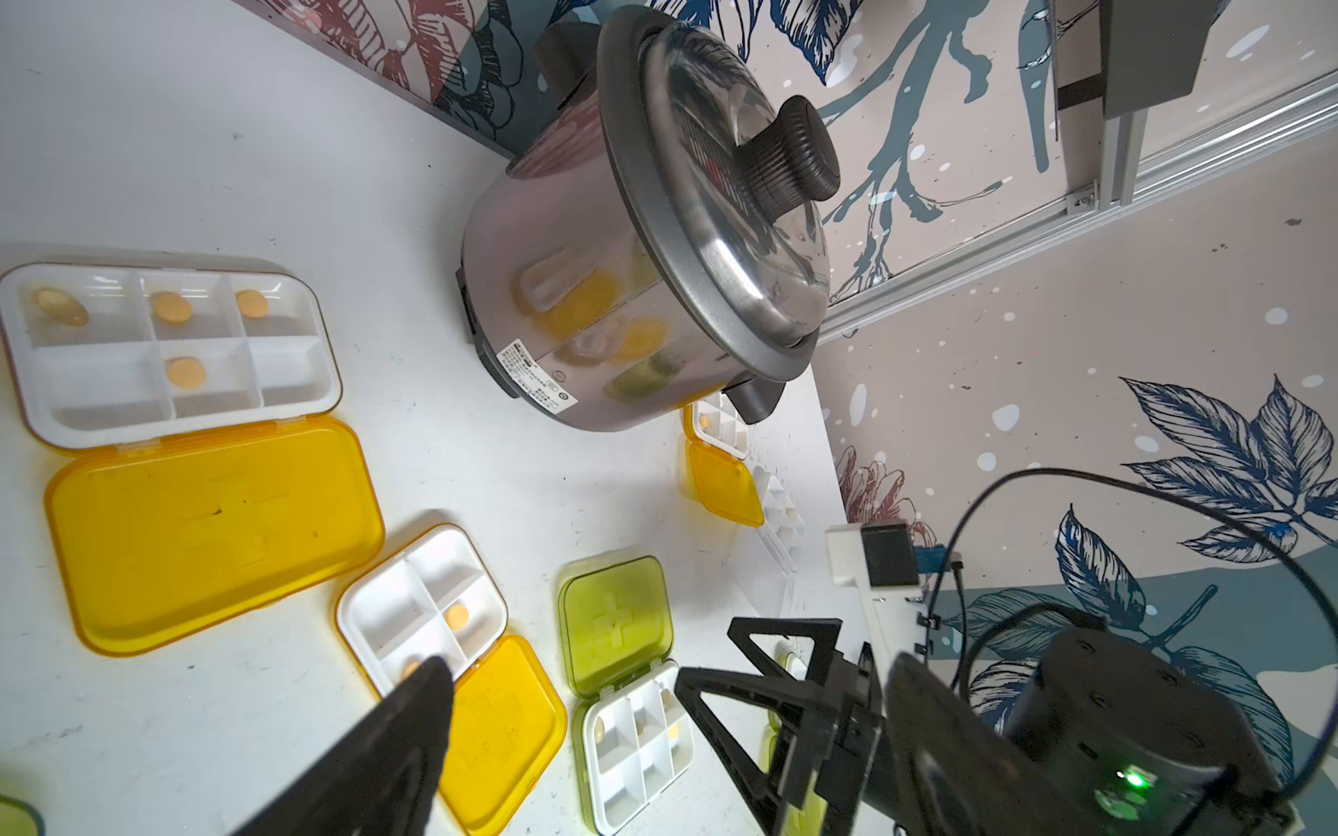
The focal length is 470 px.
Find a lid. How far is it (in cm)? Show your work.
Pixel: (202, 524)
Opposite edges: (192, 433), (238, 614)
Apparent size = sqrt((238 - 192)**2 + (614 - 433)**2) = 187 px
Physical size ~ 7.3 cm
Depth = focal length * physical size / apparent size = 470 * 7.3 / 187 = 18.3 cm
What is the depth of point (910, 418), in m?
0.72
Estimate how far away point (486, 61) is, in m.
0.35
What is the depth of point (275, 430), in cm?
21.7
